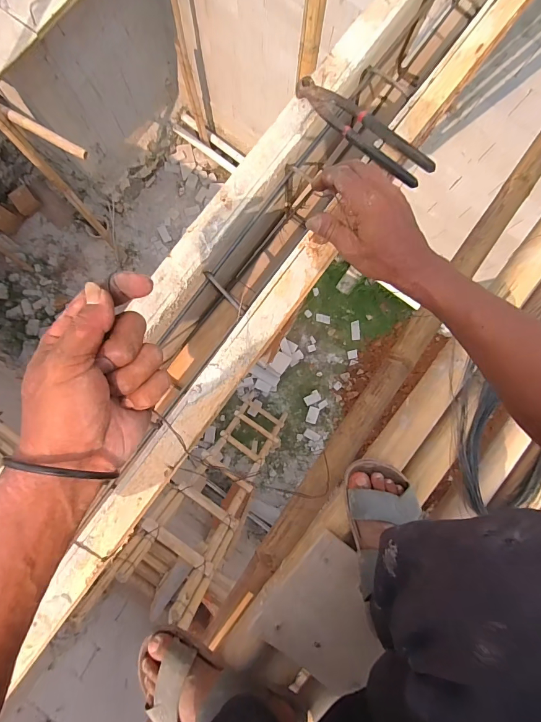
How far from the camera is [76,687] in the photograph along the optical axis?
1.636 meters

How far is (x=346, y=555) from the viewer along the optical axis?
520 mm

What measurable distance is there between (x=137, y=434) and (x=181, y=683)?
0.453 m

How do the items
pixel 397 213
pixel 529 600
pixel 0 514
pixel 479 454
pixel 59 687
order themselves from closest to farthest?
pixel 529 600, pixel 0 514, pixel 397 213, pixel 479 454, pixel 59 687

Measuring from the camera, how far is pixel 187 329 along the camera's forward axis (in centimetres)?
67.1

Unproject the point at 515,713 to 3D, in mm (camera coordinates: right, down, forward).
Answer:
(100, 145, 149)

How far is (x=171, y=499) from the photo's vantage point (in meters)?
2.473

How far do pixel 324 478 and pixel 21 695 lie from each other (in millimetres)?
1696

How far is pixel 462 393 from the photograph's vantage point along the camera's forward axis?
0.555m

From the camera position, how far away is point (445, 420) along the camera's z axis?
21.98 inches

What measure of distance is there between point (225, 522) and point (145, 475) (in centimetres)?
227.8

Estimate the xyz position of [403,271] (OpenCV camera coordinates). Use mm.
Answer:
(120, -81, 328)

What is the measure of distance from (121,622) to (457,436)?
2.222 metres

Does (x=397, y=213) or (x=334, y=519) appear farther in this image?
(x=334, y=519)

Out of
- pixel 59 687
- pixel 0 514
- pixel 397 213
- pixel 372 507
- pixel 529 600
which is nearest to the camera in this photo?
pixel 529 600

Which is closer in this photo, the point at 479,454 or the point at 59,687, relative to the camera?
the point at 479,454

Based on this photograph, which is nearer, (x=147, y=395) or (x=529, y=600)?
(x=529, y=600)

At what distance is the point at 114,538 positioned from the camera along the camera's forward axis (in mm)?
433

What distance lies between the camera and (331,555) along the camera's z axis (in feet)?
1.701

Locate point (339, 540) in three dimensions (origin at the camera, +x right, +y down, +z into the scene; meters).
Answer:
(0.100, 0.259, 0.522)

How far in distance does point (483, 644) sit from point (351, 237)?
29.9 centimetres

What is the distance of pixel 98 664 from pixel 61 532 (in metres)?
2.200

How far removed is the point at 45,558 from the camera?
0.710 feet
